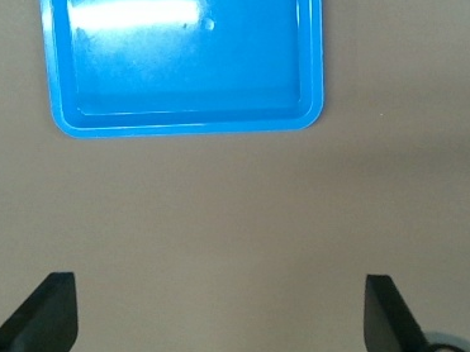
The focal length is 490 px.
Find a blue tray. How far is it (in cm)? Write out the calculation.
Position in the image: (57, 61)
Opposite edges: (43, 26), (322, 15)
Span in the image = sqrt((322 - 43)^2 + (26 - 15)^2) = 279 px
Actual span ≈ 33.5 cm
Distance from the camera = focal length * actual span / span in the image = 490 * 33.5 / 279 = 58.8 cm
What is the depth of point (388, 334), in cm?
12.4
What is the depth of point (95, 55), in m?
0.617
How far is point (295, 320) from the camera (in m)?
0.669
